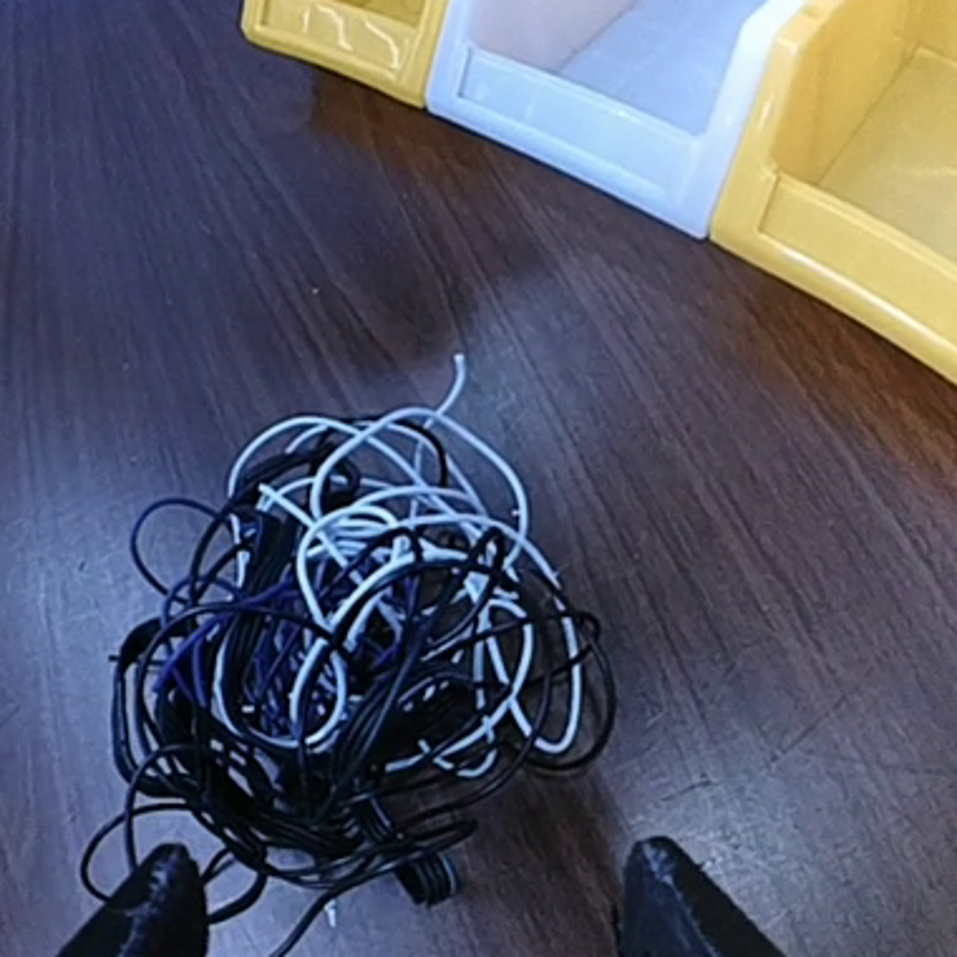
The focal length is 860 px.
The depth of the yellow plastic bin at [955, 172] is 26.0 cm.
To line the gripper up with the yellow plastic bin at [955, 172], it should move 20.3 cm right and 7.1 cm up.
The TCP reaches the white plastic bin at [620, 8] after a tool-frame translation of 9.5 cm right, 12.3 cm up and 32.4 cm forward.
